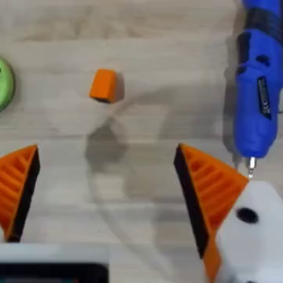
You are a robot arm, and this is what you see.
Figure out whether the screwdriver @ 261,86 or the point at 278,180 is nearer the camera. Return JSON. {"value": "screwdriver @ 261,86"}
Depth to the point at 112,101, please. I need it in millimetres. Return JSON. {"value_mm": 368}
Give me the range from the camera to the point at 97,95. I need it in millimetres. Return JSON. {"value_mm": 303}
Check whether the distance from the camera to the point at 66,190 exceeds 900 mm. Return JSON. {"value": false}
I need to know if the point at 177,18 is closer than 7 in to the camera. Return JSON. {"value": false}
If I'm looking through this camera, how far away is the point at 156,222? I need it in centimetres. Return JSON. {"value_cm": 40.3}
